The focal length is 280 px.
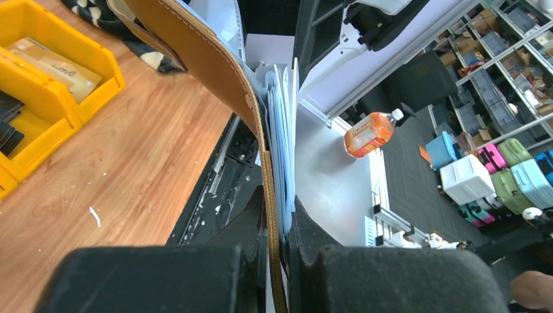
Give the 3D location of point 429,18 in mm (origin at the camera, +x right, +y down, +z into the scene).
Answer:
(378, -360, 713)

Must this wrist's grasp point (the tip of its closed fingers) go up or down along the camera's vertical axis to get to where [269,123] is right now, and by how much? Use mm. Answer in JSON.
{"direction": "up", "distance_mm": 31}

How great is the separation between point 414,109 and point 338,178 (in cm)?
189.6

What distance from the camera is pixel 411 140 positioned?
3.872 meters

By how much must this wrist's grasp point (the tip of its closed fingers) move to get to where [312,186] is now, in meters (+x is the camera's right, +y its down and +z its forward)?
(0.084, 0.055, 0.605)

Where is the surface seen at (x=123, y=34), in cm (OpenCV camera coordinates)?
(-33.4, -26.4, 58.9)

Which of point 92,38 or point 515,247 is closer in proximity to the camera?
point 92,38

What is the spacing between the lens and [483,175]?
10.947 feet

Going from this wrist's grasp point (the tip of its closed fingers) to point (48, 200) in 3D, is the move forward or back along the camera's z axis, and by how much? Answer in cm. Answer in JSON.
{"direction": "forward", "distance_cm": 23.8}

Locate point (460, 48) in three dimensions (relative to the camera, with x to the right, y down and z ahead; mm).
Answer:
(3389, -2096, 5266)

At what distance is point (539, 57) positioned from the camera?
3.934 meters

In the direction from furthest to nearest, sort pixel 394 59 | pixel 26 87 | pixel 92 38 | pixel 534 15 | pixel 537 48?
pixel 534 15 → pixel 537 48 → pixel 394 59 → pixel 92 38 → pixel 26 87

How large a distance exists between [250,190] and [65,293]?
0.587 metres

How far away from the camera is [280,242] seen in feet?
0.323

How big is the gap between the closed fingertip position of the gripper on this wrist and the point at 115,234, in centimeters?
37.7

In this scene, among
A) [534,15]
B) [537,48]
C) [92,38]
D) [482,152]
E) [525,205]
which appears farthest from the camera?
[534,15]

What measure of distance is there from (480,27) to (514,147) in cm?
284.7

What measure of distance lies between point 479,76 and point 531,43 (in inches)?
28.81

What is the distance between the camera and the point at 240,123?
0.695 m

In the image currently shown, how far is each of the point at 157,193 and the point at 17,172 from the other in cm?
18.5

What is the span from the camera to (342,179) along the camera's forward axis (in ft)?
2.820

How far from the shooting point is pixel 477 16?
5322mm

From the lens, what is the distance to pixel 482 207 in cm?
348.4

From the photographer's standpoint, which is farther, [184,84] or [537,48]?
[537,48]

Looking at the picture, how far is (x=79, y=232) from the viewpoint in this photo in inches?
15.41

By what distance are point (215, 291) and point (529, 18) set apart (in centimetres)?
635.1

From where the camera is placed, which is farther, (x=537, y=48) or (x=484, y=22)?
(x=484, y=22)
